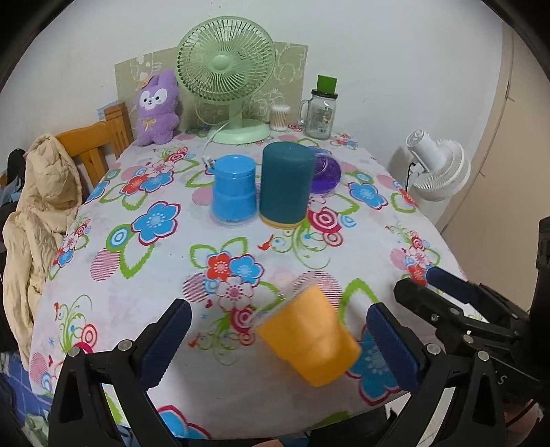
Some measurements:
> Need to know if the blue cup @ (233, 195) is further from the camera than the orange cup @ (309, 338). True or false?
true
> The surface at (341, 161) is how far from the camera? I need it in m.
about 0.467 m
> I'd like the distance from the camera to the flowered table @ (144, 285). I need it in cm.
about 21.9 cm
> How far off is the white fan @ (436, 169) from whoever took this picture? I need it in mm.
about 600 mm
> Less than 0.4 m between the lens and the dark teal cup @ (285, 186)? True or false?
true
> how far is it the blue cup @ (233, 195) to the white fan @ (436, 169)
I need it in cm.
about 77.0 cm
